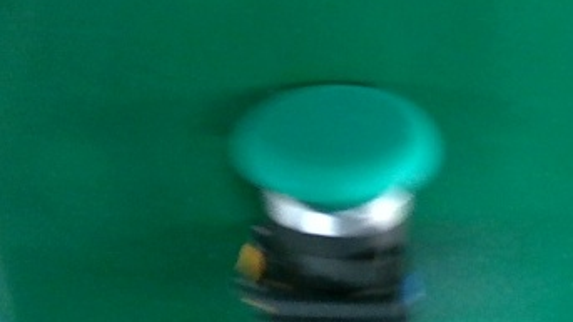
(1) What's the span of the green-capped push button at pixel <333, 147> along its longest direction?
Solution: 1.9 in
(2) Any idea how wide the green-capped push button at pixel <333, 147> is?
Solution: 1.1 in
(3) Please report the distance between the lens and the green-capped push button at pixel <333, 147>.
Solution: 5.6 in
